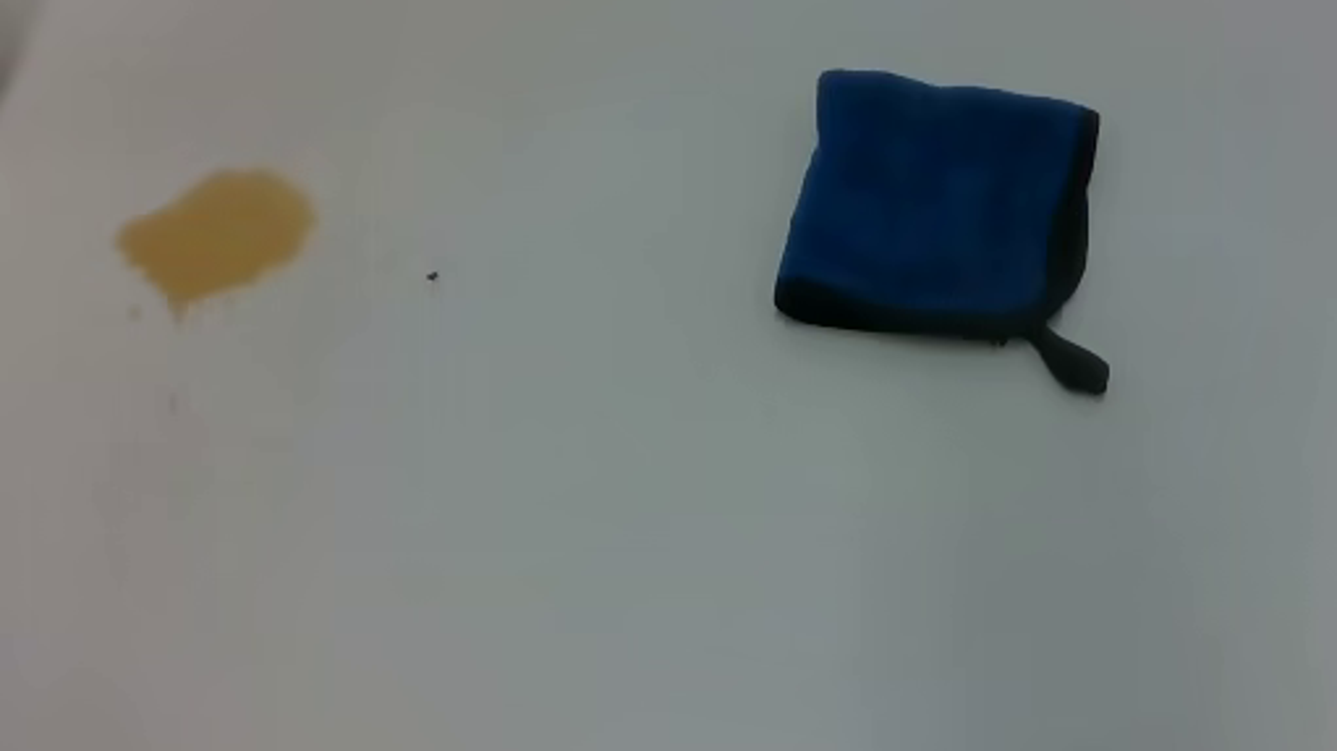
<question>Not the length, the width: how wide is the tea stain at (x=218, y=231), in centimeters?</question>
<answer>6.5 cm</answer>
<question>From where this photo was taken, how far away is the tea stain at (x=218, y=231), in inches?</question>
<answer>23.8 in</answer>
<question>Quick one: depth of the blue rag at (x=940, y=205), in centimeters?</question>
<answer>59.0 cm</answer>
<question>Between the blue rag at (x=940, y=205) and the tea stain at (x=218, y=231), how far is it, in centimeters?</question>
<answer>27.2 cm</answer>
